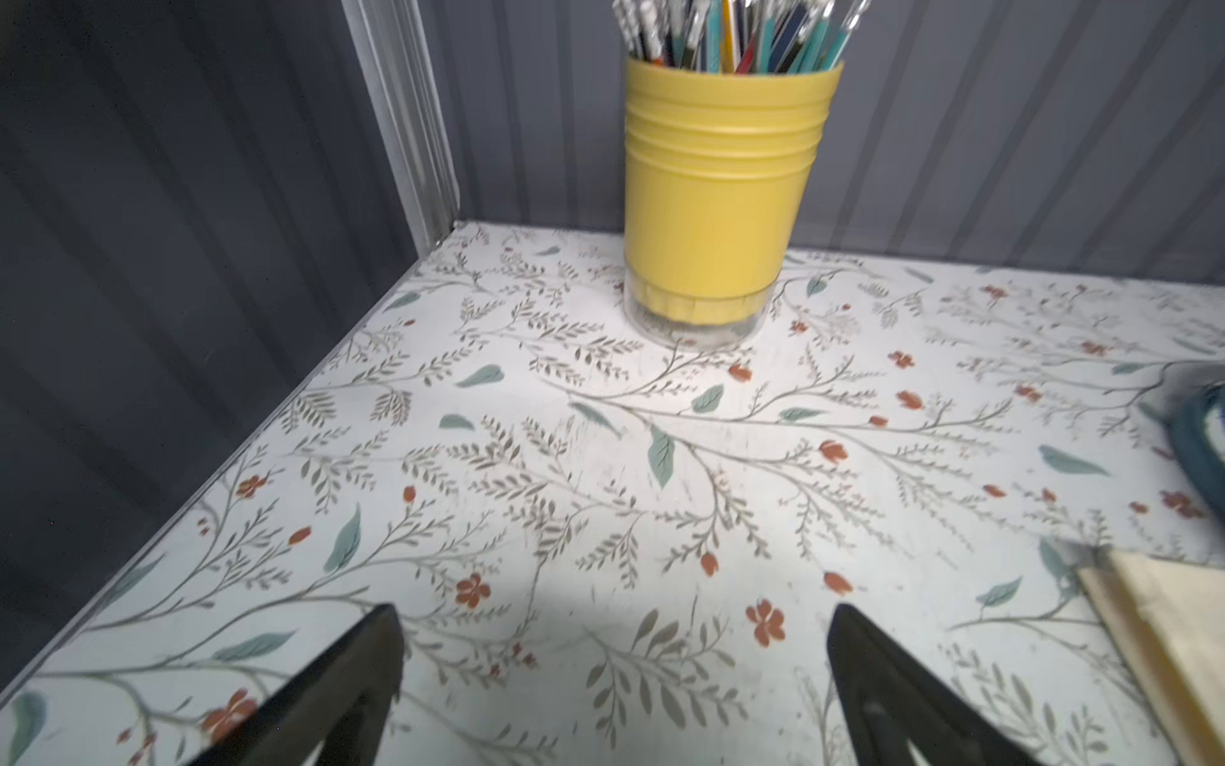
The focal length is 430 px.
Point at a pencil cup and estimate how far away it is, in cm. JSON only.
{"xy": [721, 134], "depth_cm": 20.3}
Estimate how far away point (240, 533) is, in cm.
21.1
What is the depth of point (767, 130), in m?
0.202
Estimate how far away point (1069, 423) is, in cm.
26.1
